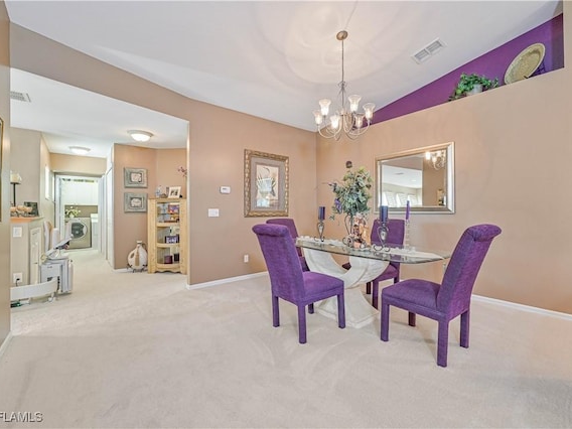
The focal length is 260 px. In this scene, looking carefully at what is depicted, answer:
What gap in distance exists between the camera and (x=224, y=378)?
1.74 meters

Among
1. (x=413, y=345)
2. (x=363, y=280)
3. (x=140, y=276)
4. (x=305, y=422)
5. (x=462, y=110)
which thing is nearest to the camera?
(x=305, y=422)

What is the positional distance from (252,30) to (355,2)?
102 cm

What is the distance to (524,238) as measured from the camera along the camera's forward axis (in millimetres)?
2815

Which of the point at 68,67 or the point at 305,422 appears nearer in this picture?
the point at 305,422

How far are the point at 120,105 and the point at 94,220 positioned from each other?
251 inches

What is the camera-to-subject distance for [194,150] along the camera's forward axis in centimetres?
378

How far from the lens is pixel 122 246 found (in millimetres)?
5003

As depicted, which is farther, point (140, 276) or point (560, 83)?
point (140, 276)

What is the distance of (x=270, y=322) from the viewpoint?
2581mm

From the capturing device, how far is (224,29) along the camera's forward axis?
2.56m

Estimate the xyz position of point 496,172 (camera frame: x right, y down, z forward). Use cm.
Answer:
(249, -49, 300)

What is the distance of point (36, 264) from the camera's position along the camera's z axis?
3.70 m

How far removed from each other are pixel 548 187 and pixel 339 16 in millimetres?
2779

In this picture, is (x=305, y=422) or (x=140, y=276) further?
(x=140, y=276)

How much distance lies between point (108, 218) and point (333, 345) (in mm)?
5584

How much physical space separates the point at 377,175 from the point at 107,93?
3.74m

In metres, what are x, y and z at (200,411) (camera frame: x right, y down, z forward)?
(-0.47, 1.09, 1.46)

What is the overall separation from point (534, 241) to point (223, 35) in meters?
3.91

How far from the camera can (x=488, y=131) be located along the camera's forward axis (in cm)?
306

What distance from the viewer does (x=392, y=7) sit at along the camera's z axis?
8.30 feet

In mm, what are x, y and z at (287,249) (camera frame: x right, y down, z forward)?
(15, 282, 2118)

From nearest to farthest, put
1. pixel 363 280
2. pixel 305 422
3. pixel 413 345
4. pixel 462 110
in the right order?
pixel 305 422 < pixel 413 345 < pixel 363 280 < pixel 462 110
